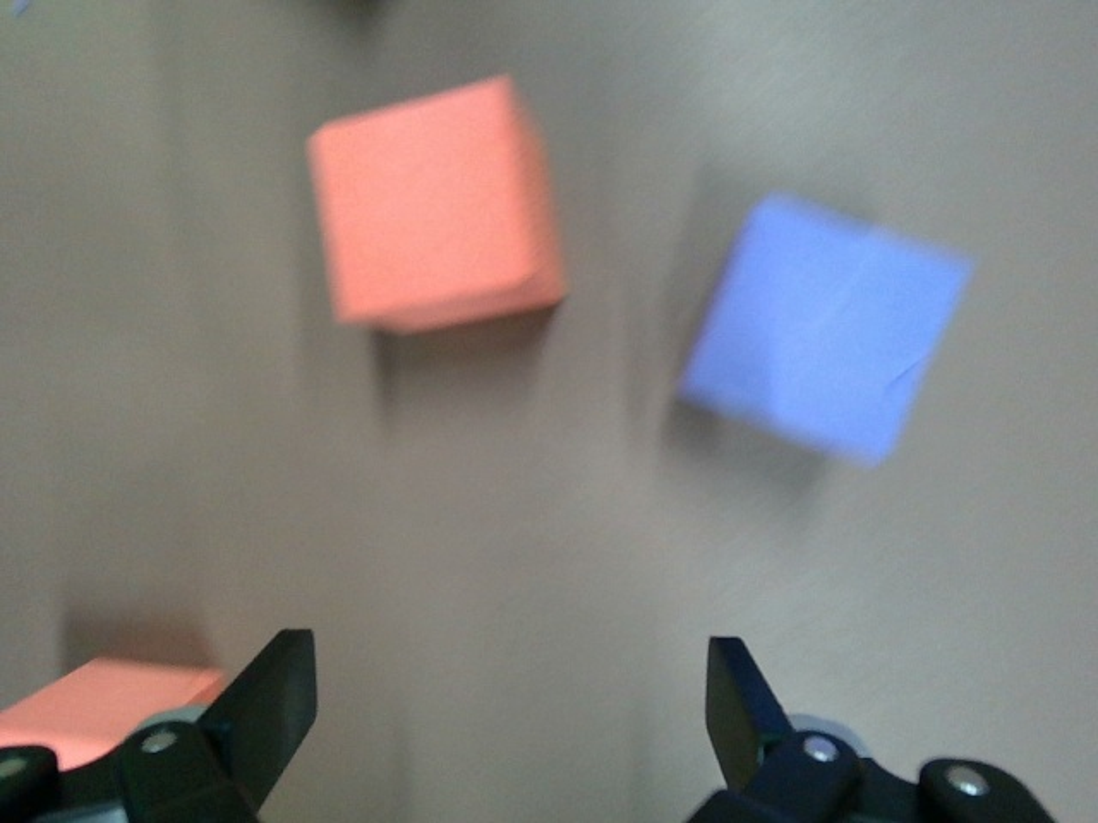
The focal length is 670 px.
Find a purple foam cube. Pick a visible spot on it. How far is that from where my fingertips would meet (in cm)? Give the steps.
Where the fingertips would meet: at (512, 670), depth ≈ 16.4 cm
Purple foam cube: at (832, 307), depth ≈ 18.3 cm
Ahead = object depth - fingertip depth = 18.3 - 16.4 = 1.9 cm
Right of the fingertips ≈ 8.7 cm
Down from the fingertips ≈ -9.3 cm
Straight-line distance = √(ahead² + right² + down²) = √(1.9² + 8.7² + (-9.3)²) = 12.9 cm
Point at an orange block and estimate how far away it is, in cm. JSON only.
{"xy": [433, 184], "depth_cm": 20.0}
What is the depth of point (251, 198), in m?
0.272
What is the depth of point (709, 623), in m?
0.255
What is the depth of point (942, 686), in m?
0.244
